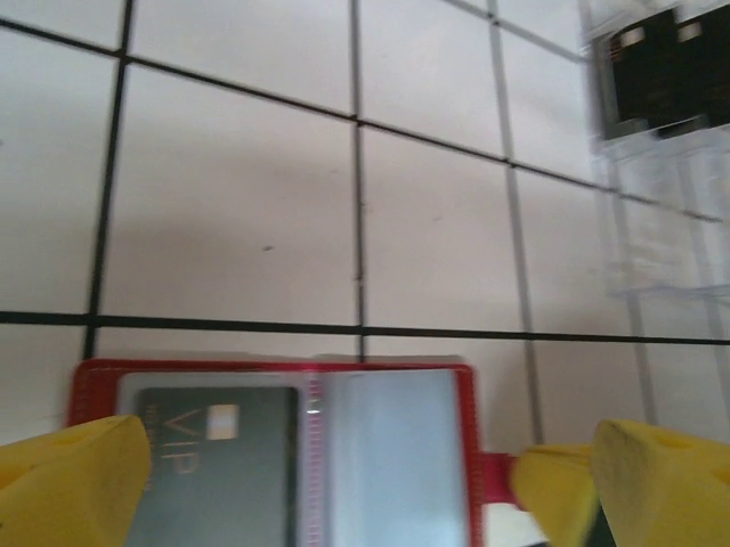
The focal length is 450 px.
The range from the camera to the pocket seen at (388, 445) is 18.6 cm.
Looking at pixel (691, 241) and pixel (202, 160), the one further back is pixel (691, 241).
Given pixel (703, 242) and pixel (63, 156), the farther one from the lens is pixel (703, 242).
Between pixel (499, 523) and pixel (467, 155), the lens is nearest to pixel (499, 523).
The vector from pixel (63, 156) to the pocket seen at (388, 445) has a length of 16.2 cm.
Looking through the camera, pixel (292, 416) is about 17.0 cm away.
